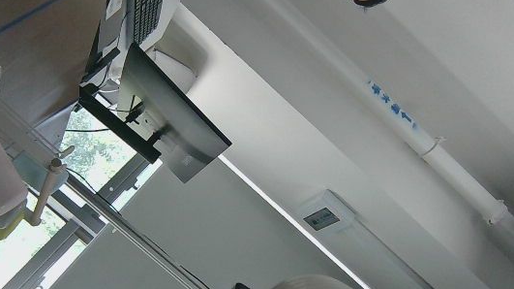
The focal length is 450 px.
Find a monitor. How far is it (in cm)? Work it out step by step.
Position in the image: (163, 125)
Edge pixels: (120, 86), (200, 169)
Apparent size = sqrt((200 - 120)^2 + (169 - 86)^2) = 115 px
Actual size: about 31.0 cm
Distance = focal length * actual size / apparent size = 450 * 31.0 / 115 = 121.3 cm
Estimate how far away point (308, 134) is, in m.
2.467
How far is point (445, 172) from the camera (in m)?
2.543
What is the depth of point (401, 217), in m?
2.510
